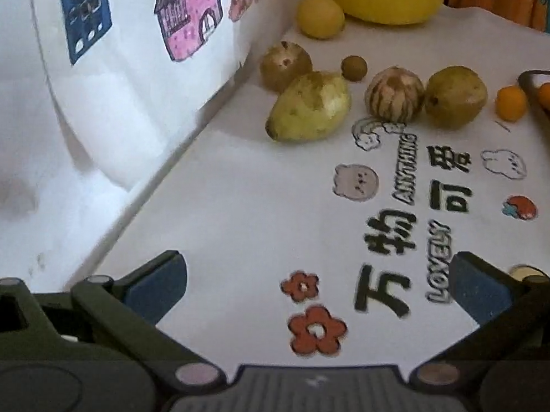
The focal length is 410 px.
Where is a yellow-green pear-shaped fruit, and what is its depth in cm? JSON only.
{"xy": [309, 107], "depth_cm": 31.0}
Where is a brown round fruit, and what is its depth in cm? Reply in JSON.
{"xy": [286, 65], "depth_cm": 38.1}
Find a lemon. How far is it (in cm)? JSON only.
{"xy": [321, 16], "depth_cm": 48.4}
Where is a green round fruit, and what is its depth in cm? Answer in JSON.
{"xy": [457, 97], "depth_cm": 32.6}
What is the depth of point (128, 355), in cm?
6.6
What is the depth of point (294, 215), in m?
0.271
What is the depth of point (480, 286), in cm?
11.2
